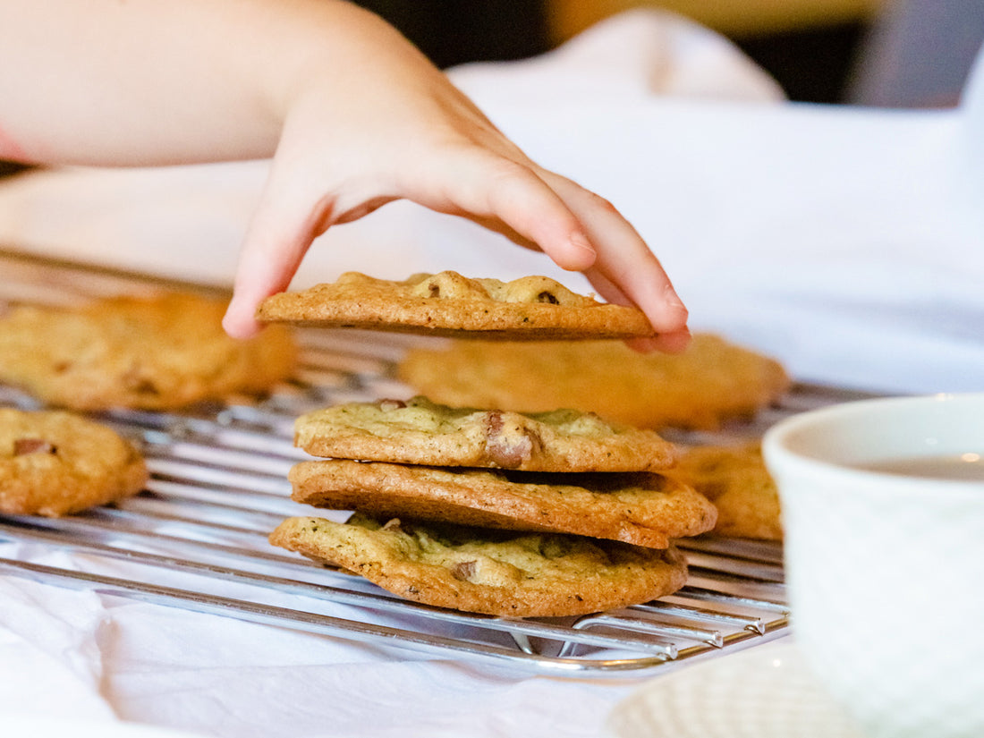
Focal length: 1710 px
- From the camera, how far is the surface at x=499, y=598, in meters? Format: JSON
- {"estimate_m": 0.330}
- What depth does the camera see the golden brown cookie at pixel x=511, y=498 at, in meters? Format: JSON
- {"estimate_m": 0.328}
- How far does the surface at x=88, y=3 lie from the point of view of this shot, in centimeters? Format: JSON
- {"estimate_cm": 42.7}
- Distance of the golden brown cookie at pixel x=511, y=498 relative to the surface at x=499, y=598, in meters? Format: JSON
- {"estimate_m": 0.020}
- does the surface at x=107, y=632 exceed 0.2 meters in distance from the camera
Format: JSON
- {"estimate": true}
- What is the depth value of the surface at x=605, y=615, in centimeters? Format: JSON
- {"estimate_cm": 34.2}
